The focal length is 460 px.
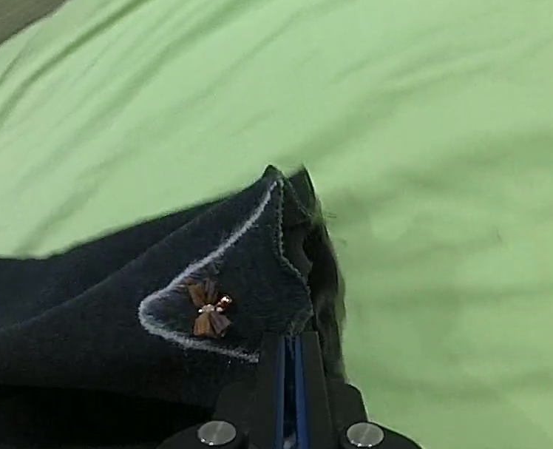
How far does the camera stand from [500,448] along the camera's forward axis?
0.112 meters

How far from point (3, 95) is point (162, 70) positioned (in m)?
0.229

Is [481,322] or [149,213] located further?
[149,213]

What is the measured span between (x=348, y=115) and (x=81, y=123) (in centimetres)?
18.7

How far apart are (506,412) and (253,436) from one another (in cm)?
8.5

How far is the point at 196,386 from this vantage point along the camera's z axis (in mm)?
144

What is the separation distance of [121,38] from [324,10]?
0.556 ft

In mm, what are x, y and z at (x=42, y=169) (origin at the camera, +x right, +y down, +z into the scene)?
(-161, -38, 283)

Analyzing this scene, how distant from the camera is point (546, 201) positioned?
0.143 meters

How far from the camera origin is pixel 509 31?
0.580 feet

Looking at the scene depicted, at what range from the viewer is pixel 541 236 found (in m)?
0.139

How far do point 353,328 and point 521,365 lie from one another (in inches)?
2.31

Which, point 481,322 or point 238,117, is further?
point 238,117

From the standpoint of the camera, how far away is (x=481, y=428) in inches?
4.62

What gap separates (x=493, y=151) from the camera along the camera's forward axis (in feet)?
0.520

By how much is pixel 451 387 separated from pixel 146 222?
0.489 ft

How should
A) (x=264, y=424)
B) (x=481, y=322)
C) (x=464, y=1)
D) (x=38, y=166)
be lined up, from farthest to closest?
1. (x=38, y=166)
2. (x=464, y=1)
3. (x=481, y=322)
4. (x=264, y=424)

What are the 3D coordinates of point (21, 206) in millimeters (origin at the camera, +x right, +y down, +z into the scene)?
(-173, -13, 275)

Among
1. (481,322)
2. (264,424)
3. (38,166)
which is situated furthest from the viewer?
(38,166)

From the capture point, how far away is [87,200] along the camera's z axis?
0.236 m

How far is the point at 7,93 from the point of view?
37.5 cm

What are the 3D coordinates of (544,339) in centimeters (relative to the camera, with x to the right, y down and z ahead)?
(8.5, 3.6, 12.3)

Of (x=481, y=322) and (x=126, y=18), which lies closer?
(x=481, y=322)
